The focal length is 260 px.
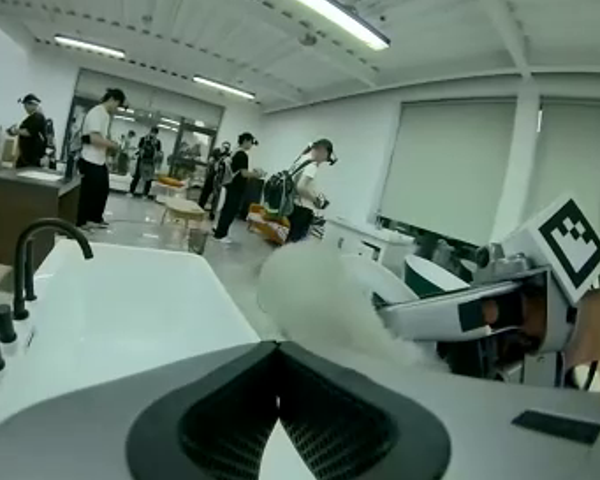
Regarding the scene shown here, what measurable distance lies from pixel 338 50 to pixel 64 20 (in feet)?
13.34

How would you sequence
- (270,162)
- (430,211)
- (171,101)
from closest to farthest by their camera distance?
(430,211) < (171,101) < (270,162)

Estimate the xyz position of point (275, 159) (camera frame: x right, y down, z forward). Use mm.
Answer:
(-505, -1706, 5414)

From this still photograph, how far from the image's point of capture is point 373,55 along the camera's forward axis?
281.9 centimetres

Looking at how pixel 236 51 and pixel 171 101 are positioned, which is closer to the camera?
pixel 236 51

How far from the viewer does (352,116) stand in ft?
12.99

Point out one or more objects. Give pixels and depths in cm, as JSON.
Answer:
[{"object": "duster", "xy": [314, 292], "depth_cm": 16.4}]

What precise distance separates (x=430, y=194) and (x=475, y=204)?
0.57 meters

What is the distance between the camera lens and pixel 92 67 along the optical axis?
11.561 feet

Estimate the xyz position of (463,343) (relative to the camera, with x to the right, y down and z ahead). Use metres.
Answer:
(0.120, 0.077, 0.177)

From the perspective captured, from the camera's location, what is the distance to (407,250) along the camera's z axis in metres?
2.94

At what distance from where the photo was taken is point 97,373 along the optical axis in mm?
872

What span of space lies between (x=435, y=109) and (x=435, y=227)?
1.50 meters

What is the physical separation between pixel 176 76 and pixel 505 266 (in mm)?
5678

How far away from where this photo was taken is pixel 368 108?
146.11 inches

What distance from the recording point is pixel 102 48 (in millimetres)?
2844

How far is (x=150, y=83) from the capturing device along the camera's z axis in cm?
408.7
